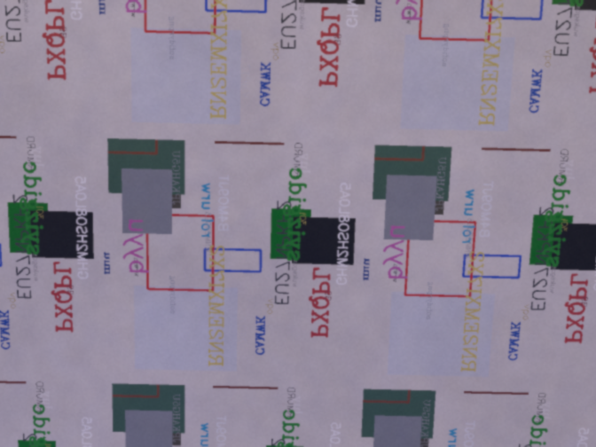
From this vantage point, how far off is the point at 418,151 (centimetres)? A rough figure will do. 34 centimetres
What is the depth value of the point at 502,128 (centimetres)? A rough figure will do. 34 centimetres
Is the point at 222,143 more distant from the camera than 20 centimetres? (yes/no) Yes
The point at 435,238 is how far from the camera (centimetres)? A rough figure will do. 34 centimetres
In the actual world, the point at 418,151 is how far from the point at 532,74 (centimetres)? A rough figure will do. 4 centimetres
i need the depth for the point at 152,168
(Unit: centimetres) A rough figure will do. 34 centimetres
In this image, is the point at 50,55 over 14 centimetres away from the camera? (yes/no) Yes
Range to the point at 532,74 (centimetres)? A rough figure will do. 33 centimetres
